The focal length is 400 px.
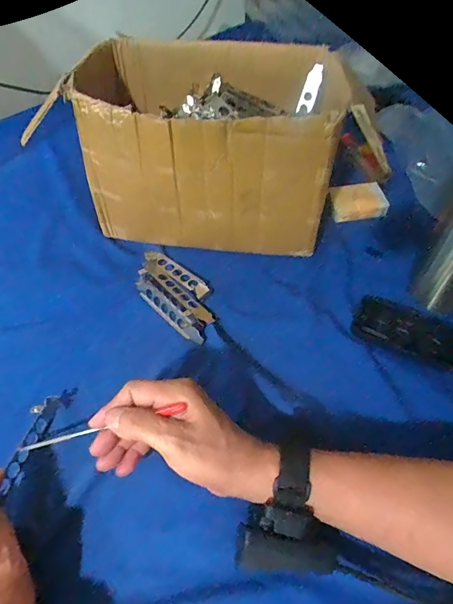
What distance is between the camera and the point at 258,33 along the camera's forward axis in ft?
3.32

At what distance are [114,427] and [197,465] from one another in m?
0.07

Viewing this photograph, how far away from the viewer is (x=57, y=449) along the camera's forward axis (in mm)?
381

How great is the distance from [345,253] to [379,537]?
15.20 inches

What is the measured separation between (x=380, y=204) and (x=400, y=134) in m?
0.18

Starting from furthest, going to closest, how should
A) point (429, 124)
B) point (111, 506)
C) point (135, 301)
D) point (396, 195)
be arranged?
point (396, 195) > point (429, 124) > point (135, 301) > point (111, 506)

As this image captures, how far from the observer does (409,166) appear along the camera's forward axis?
645 mm

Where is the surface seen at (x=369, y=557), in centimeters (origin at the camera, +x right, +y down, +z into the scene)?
(11.1, 19.9, 31.4)

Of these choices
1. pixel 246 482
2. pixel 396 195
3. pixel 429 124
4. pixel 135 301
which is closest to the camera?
pixel 246 482

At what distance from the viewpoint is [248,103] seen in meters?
0.52

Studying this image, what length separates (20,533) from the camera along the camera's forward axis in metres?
0.33

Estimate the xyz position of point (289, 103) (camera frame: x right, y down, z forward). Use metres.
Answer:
(0.086, -0.270, 0.547)

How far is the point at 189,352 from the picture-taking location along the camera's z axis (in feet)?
1.49

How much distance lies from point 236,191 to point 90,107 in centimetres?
17.2

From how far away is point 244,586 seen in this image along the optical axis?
311 mm

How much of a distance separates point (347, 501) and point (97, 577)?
0.666ft

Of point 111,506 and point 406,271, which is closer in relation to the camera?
point 111,506

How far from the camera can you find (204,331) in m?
0.46

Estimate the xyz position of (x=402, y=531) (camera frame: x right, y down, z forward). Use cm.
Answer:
(12.8, 16.7, 29.3)

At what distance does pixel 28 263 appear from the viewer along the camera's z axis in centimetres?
53.6

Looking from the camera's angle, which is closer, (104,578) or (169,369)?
(104,578)

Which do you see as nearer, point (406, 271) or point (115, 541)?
point (115, 541)
